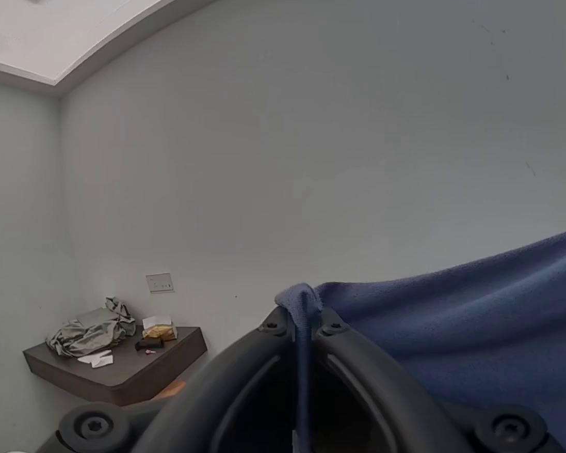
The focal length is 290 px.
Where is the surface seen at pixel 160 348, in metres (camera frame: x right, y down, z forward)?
(-0.547, 0.561, 1.193)

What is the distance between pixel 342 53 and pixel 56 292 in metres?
2.118

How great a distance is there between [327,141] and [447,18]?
0.774 m

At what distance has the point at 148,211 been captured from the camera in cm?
143.5

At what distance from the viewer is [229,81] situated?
47.93 inches

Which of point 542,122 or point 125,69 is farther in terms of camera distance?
point 125,69

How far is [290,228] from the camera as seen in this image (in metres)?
1.214

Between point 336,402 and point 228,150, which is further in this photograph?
point 228,150

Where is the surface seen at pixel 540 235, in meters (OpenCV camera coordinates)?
(1.052, 0.083, 0.899)

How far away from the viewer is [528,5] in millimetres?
743

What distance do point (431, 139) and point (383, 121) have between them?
205mm

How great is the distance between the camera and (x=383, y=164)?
106.9 centimetres

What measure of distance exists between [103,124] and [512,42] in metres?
2.189

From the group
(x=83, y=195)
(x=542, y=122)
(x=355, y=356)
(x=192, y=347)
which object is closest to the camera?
(x=355, y=356)

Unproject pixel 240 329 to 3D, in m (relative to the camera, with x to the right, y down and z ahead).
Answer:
(-0.203, 0.493, 1.353)

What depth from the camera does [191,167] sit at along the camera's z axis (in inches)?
52.18

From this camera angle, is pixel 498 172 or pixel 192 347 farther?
pixel 192 347

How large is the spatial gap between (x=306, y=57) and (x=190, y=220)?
2.995ft

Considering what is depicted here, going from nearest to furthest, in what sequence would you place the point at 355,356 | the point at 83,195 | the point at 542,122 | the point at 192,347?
the point at 355,356 → the point at 542,122 → the point at 192,347 → the point at 83,195

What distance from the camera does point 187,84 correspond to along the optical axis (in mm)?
1286

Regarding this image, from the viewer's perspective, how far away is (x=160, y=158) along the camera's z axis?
137.7 cm

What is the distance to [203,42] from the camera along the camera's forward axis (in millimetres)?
1238

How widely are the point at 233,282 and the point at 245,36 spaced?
3.770ft
